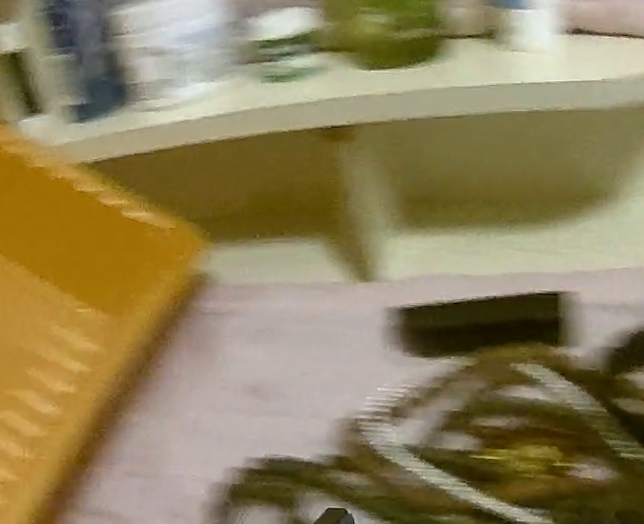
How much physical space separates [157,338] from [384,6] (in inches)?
7.63

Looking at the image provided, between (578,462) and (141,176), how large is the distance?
1.110 feet

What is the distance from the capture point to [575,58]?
307mm

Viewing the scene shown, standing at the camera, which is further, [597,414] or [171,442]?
[171,442]

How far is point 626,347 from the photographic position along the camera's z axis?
0.25 meters

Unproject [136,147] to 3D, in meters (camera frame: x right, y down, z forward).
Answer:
(-0.097, -0.059, 0.365)

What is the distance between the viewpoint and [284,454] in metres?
0.27

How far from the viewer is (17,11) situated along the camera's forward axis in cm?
45.1

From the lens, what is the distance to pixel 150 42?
357 mm

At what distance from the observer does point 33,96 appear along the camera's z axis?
1.434 ft

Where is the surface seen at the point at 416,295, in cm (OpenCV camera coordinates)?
(4.5, 1.6, 34.0)

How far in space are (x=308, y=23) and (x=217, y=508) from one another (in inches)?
9.20

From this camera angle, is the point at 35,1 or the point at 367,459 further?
the point at 35,1

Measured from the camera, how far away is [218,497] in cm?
25.9

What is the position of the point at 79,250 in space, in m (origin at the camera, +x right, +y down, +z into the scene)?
(-0.133, -0.008, 0.380)

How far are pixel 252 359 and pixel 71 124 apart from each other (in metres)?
0.19

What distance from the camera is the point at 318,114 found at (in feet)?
1.07

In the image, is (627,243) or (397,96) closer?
(397,96)

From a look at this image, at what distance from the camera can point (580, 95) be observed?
0.28 metres

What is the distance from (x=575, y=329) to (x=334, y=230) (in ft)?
0.57

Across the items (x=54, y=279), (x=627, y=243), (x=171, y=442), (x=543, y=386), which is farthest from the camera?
(x=54, y=279)

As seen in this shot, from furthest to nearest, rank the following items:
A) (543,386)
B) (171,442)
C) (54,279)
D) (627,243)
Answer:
1. (54,279)
2. (627,243)
3. (171,442)
4. (543,386)

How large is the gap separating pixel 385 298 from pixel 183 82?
0.15 meters
